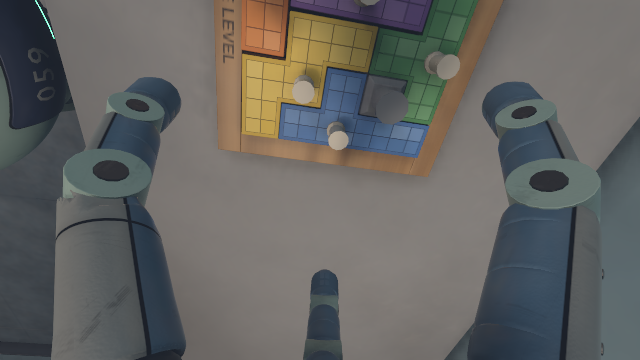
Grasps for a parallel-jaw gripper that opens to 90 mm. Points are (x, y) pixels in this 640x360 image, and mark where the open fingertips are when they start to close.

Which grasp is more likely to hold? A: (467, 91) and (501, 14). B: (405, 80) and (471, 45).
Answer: B

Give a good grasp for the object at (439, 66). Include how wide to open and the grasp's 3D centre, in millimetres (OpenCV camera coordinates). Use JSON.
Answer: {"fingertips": [[426, 86], [449, 39]], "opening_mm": 42, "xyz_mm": [109, -108, 247]}

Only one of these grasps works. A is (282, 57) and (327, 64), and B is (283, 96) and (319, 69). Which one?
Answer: B

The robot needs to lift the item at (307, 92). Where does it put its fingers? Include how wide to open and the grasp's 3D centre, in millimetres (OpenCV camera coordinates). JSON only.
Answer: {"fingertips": [[281, 84], [324, 89]], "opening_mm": 41, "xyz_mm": [-16, -89, 254]}

